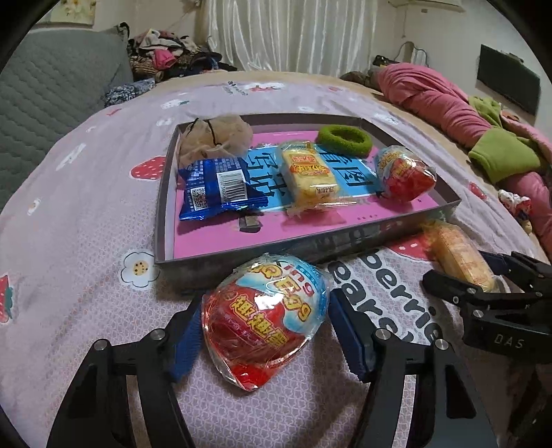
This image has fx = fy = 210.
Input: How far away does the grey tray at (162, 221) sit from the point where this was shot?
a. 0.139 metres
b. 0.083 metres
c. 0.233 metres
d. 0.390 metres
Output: a.
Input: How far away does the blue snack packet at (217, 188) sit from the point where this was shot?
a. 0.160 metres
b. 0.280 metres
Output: a.
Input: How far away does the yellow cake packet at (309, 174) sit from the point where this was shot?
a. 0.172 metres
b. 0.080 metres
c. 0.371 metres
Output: a.
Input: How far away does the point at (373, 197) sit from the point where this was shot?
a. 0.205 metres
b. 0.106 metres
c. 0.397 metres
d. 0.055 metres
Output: a.
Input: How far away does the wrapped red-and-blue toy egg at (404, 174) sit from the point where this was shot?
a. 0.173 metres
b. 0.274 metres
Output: a.
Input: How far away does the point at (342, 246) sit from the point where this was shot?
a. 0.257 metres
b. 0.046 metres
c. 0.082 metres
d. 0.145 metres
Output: d.
